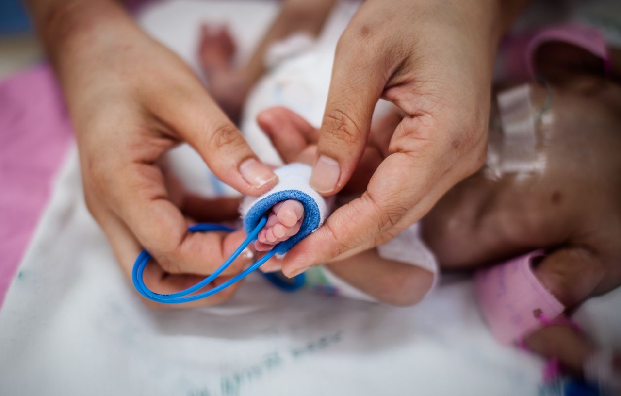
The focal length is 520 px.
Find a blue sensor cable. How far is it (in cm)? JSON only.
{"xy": [210, 278], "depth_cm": 19.1}
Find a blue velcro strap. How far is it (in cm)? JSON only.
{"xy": [280, 197], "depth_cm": 18.5}
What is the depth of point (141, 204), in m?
0.208
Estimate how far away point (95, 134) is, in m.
0.222
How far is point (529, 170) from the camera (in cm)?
25.6
